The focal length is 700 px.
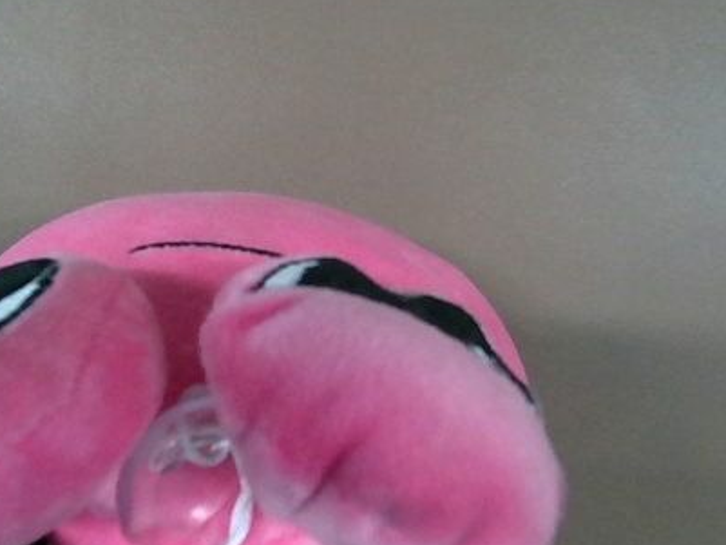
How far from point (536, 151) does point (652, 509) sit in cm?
15.1

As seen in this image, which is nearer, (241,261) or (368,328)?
(368,328)

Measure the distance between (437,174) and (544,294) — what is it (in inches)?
2.45

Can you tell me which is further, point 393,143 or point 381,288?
point 393,143

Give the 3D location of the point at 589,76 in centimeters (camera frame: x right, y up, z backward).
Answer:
(8.4, 7.3, -27.0)

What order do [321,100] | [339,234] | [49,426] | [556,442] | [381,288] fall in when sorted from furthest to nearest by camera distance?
[556,442]
[321,100]
[339,234]
[381,288]
[49,426]

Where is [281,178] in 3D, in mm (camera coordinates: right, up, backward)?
(-31, 36, -265)

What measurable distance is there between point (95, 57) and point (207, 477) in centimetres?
19.1

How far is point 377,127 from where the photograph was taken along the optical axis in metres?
0.266

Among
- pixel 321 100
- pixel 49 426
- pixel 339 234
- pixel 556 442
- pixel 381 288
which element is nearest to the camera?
pixel 49 426

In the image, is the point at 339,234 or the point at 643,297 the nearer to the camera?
the point at 339,234

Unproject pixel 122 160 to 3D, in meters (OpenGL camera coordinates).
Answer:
(-0.091, 0.043, -0.259)

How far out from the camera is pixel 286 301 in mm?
98

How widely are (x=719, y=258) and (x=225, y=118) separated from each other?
7.77 inches

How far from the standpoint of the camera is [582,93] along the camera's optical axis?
0.889 feet

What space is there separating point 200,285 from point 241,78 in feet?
0.530

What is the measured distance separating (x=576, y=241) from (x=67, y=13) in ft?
0.692

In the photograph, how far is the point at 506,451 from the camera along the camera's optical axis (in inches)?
3.70

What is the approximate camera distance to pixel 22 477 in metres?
0.084

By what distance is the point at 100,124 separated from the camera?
0.256m

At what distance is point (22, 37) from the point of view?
0.251 m

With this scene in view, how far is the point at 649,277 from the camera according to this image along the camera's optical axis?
0.922ft

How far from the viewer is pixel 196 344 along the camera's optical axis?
11.5cm
